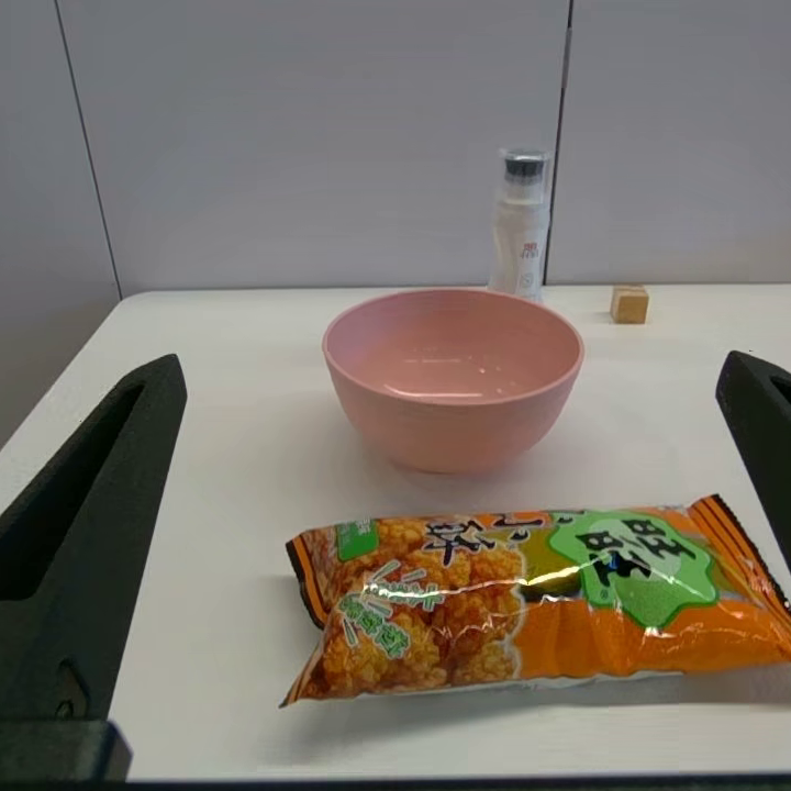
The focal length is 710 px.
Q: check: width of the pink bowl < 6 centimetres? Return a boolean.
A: false
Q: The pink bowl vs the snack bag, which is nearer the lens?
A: the snack bag
